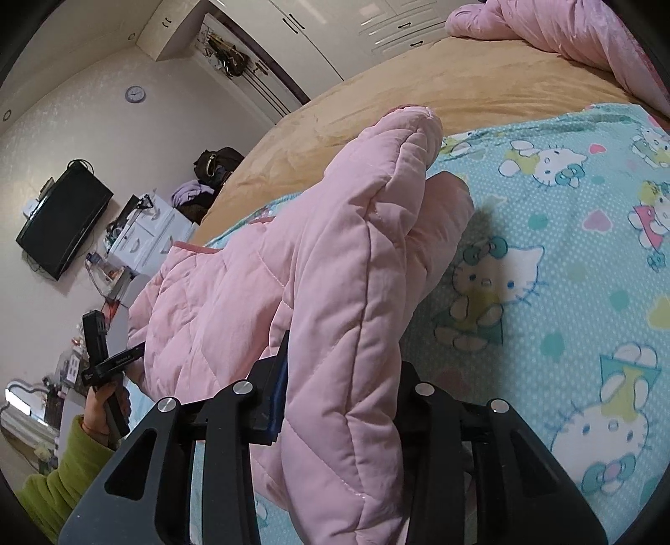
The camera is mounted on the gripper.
- camera depth of pixel (366, 97): 0.710 m.
- farther one between pixel (462, 331) and pixel (315, 250): Pixel (462, 331).
- pixel (456, 206) to pixel (184, 166) dist: 2.537 m.
- pixel (456, 206) distance from viewpoint: 0.135 m.
- front-most of pixel (325, 378), pixel (184, 166): Pixel (325, 378).
- real distance pixel (325, 378) to pixel (462, 331): 0.151 m.
- range to pixel (316, 361): 0.080 m.
